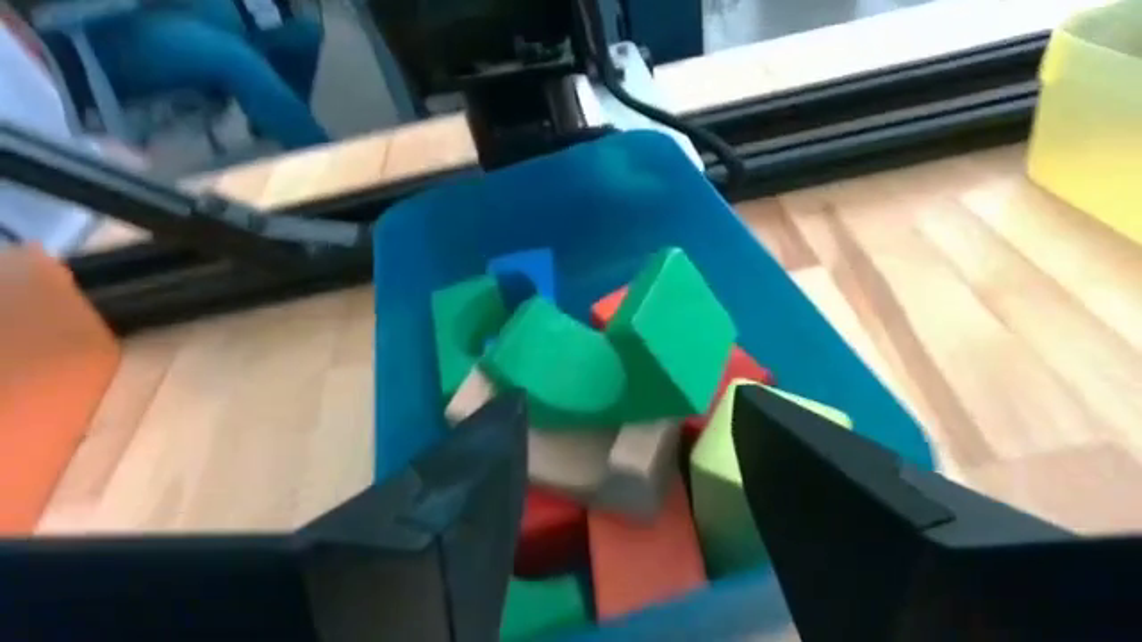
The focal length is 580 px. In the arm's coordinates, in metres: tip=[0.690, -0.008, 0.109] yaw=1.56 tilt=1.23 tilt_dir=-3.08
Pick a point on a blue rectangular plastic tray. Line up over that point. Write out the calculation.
Blue rectangular plastic tray: at (416, 305)
Going straight down, the gripper lands at: (657, 572)
Error right in the image ≈ -0.083 m
Error up in the image ≈ 0.109 m
Image right, in the arm's axes = (cos(yaw), sin(yaw)) = (cos(1.56), sin(1.56)) = (0.011, 1.000)
Image up, in the arm's axes = (-sin(yaw), cos(yaw)) = (-1.000, 0.011)
Move = error right · image right + error up · image up = -0.083 · (0.011, 1.000) + 0.109 · (-1.000, 0.011) = (-0.110, -0.082) m
New position = tip + move = (0.690, -0.008) + (-0.110, -0.082) = (0.580, -0.090) m
Length of the move = √((-0.110)² + (-0.082)²) = 0.137 m
Lined up already (within 0.02 m)? 0.137 ≥ 0.02, so no
